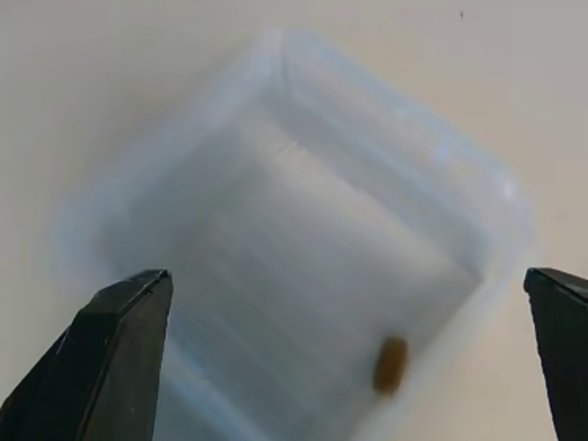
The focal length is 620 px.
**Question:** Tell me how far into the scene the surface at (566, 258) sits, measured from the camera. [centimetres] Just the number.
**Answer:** 21.1

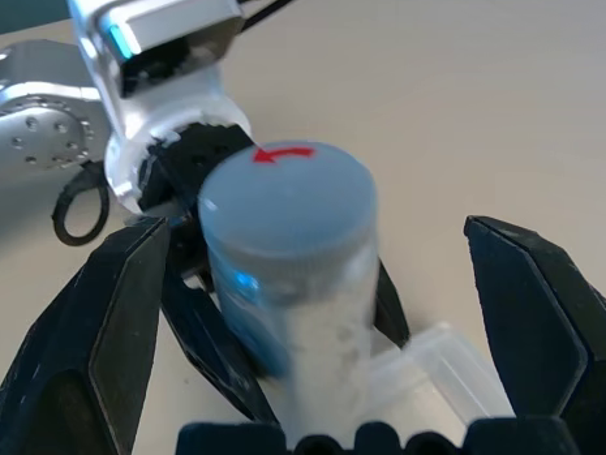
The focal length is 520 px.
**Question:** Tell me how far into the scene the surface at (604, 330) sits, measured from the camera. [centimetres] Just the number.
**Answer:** 8.1

